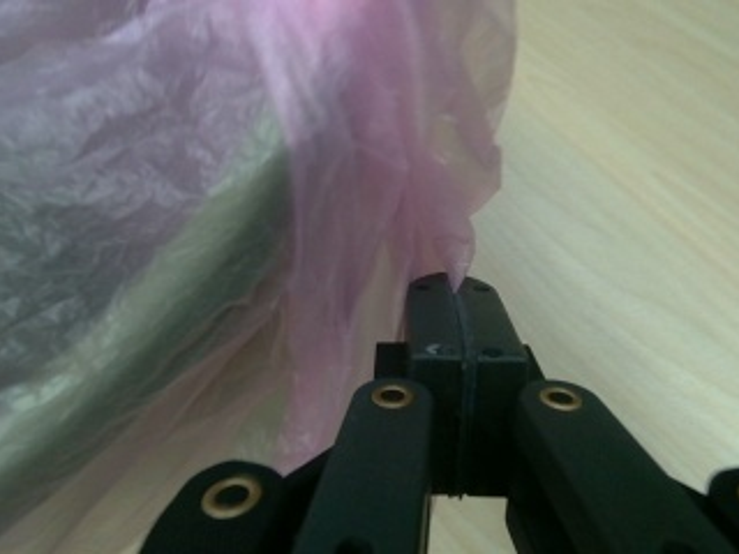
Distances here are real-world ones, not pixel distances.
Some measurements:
A straight line from pixel (666, 49) to pixel (643, 280) would be 6.3 in long.
Of pixel (705, 208) and pixel (479, 386), the lower depth value goes to pixel (479, 386).
The camera is separated from pixel (585, 289) by 9.9 in.
From where the picture was taken, pixel (714, 409) is about 8.6 in away.
Measured from the camera, pixel (668, 412) is 8.8 in away.
Comparing pixel (643, 280) and pixel (666, 49), the smaller distance from the camera belongs to pixel (643, 280).
The direct distance between pixel (714, 409) and pixel (705, 208) works out to 4.2 in.
